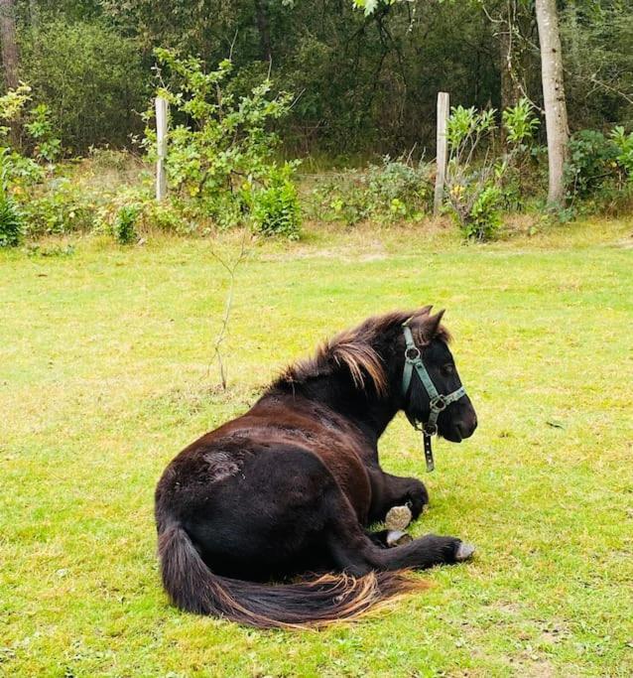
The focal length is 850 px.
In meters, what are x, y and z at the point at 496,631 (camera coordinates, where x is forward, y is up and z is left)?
(3.65, -1.25, -0.77)

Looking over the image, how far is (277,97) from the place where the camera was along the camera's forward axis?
23.5 metres

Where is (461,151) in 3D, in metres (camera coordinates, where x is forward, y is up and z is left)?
(16.30, 3.58, -2.78)

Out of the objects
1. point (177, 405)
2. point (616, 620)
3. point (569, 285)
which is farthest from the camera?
point (569, 285)

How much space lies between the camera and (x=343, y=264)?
47.4 feet

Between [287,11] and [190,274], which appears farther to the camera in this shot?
[287,11]

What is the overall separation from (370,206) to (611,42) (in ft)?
27.2

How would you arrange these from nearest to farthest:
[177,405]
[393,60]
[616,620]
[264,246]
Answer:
[616,620], [177,405], [264,246], [393,60]

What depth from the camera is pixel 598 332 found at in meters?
9.88

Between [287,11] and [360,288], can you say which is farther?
[287,11]

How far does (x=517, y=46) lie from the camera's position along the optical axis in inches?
793

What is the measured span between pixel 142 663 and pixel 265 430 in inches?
53.7

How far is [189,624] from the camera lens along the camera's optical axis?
368 centimetres

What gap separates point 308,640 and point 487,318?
751 centimetres

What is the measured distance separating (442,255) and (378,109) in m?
10.9

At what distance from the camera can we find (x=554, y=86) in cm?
1634

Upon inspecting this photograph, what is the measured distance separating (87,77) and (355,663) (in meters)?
22.4

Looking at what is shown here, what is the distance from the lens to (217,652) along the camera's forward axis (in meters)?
3.48

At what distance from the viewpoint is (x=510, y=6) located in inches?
764

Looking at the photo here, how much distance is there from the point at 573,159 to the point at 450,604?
48.1 feet

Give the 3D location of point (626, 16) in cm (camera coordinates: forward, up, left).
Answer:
(2000, 756, -727)

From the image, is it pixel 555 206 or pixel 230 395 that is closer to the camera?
pixel 230 395

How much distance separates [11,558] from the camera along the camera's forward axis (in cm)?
454
